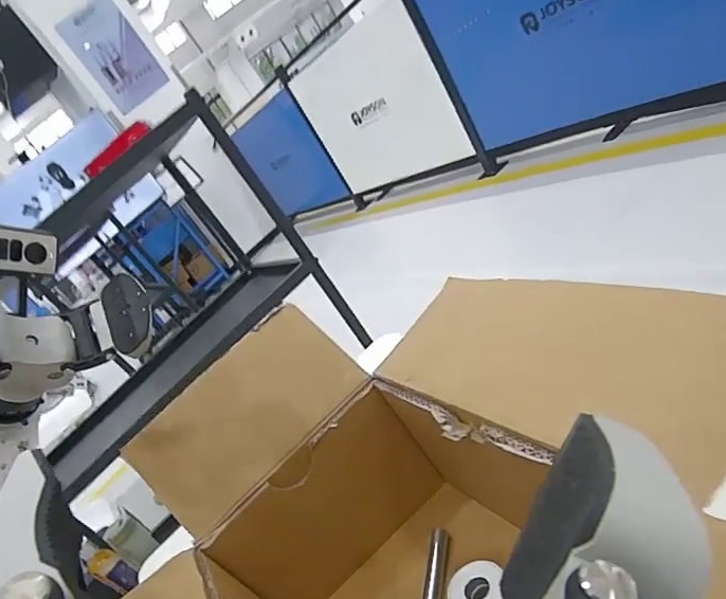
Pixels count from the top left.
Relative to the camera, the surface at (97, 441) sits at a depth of 85 cm.
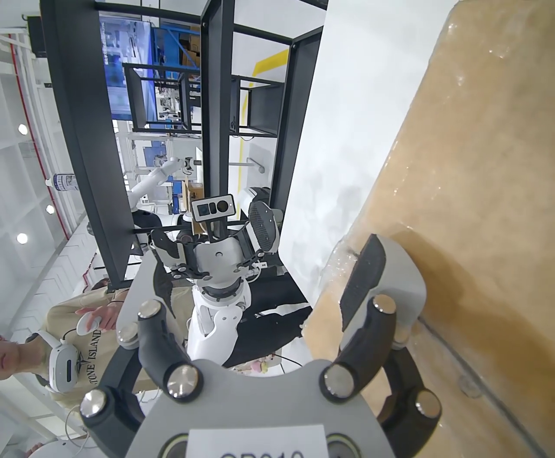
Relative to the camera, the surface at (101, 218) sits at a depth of 49 cm.
